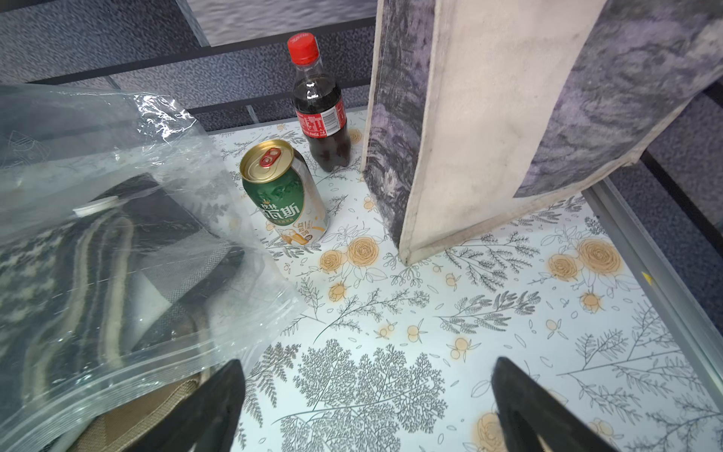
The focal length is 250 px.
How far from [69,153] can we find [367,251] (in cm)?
65.0

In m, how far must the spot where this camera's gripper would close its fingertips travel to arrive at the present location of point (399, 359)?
0.173

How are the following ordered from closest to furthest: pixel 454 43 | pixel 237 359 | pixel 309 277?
pixel 237 359 < pixel 454 43 < pixel 309 277

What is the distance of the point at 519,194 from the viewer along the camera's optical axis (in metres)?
0.227

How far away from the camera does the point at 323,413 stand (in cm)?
23.4

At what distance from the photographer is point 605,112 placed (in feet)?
0.561

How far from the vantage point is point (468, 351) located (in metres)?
0.245

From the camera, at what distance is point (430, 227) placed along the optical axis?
26.0cm

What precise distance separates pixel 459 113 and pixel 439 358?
20.4 cm

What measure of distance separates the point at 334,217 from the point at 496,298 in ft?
0.699

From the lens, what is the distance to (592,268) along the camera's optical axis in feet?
0.889

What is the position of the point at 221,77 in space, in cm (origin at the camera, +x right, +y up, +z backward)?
(-24.8, 24.4, -44.0)

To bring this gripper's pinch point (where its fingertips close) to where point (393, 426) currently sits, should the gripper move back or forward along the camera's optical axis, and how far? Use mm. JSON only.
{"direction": "forward", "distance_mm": 127}

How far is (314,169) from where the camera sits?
1.297 feet

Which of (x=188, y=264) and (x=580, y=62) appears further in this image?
(x=188, y=264)

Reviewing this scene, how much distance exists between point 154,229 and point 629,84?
42.1cm

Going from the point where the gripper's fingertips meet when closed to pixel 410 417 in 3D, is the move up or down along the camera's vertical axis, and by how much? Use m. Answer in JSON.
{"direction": "down", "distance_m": 0.106}

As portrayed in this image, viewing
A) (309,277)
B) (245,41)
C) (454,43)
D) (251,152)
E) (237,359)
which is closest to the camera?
(237,359)

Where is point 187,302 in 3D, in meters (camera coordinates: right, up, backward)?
(-0.181, -0.071, -0.259)

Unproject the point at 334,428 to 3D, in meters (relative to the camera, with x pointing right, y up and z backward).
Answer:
(-0.026, -0.168, -0.227)

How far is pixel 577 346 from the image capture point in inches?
9.30

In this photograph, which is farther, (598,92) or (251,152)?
(251,152)

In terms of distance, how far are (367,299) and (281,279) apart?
0.102 metres

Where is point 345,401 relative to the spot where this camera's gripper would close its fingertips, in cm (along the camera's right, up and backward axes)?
(-1.9, -10.1, -14.2)

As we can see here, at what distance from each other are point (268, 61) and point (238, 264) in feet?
1.068

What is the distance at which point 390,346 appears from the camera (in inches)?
10.09
